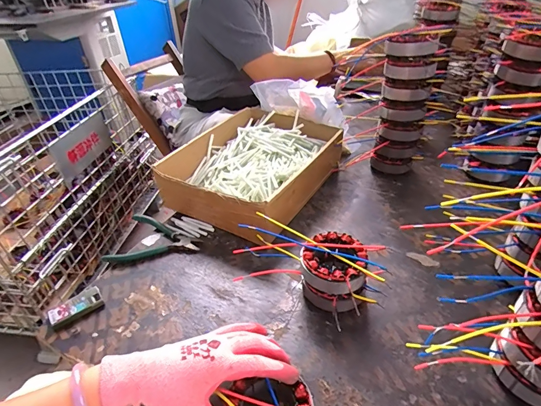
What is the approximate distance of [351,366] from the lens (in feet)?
1.337

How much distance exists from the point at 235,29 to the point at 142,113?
1.609ft

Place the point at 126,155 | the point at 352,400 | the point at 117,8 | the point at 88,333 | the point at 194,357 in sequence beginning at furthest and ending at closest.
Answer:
the point at 117,8 > the point at 126,155 > the point at 88,333 > the point at 352,400 > the point at 194,357

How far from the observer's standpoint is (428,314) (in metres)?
0.462

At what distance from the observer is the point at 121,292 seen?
1.656 ft

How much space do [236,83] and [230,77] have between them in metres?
0.030

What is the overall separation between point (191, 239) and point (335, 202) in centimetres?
27.8

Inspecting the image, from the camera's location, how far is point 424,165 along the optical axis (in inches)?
29.61

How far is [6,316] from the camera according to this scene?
0.995m

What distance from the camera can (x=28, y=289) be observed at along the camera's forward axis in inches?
35.14

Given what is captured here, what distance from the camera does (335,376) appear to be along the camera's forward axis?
399mm

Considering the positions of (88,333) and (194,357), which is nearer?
(194,357)

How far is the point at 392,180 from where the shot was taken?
713 mm

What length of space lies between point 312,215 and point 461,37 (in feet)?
2.108

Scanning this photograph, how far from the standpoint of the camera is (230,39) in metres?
0.925

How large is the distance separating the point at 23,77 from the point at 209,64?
35.24 inches

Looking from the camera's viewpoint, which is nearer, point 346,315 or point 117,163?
point 346,315

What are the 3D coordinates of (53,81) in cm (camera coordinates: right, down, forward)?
(-82.5, -45.9, 132.3)

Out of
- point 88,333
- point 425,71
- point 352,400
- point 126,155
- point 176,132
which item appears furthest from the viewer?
point 126,155

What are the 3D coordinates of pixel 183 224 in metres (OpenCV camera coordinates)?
(-0.154, 0.038, 0.615)

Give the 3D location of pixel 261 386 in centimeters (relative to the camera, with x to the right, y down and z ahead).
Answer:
(-1.0, 19.3, 36.7)

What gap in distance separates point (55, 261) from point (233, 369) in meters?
0.852
